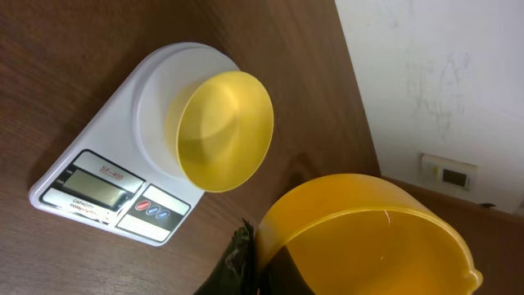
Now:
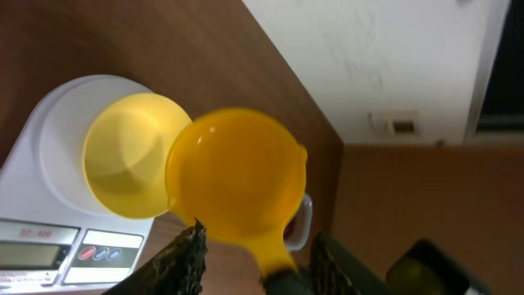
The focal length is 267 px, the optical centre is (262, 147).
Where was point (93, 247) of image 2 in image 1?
[149, 202]
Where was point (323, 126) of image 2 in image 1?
[369, 152]
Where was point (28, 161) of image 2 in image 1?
[126, 106]
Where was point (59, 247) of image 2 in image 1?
[124, 192]
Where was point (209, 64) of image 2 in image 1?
[291, 61]
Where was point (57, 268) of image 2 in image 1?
[117, 211]
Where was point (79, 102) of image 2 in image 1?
[182, 65]
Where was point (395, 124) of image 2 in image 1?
[445, 172]
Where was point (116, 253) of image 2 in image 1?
[165, 214]
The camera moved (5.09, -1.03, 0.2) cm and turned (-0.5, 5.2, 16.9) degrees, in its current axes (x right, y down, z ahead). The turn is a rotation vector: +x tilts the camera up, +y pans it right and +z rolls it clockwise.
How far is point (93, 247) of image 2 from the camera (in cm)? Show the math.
Match in image 1: (149, 202)
Lens distortion: small
Corrected for the turn = (149, 202) rotated by (0.5, -5.2, -16.9) degrees = (142, 237)
Parallax in x = 142 − 93 = 49 px
Pixels from centre = 142 − 262 = -120 px
Depth = (focal length × move right − pixels from centre × move ahead) / parallax = (267 × 5.09 − (-120) × 0.2) / 49 = (1359.03 − (-24)) / 49 = 1383.03 / 49 = 28.2 cm
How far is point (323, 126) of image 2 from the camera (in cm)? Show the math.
Match in image 1: (369, 152)
Lens distortion: small
Corrected for the turn = (369, 152) rotated by (0.5, -5.2, -16.9) degrees = (339, 123)
Parallax in x = 339 − 323 = 16 px
Pixels from centre = 339 − 262 = 77 px
Depth = (focal length × move right − pixels from centre × move ahead) / parallax = (267 × 5.09 − 77 × 0.2) / 16 = (1359.03 − 15.4) / 16 = 1343.63 / 16 = 84.0 cm
